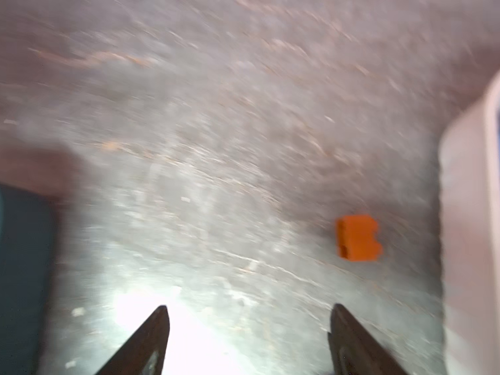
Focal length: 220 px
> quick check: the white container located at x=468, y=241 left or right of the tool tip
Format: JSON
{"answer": "right"}
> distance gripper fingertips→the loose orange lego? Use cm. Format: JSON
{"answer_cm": 11.3}
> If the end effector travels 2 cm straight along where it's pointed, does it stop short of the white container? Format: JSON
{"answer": true}
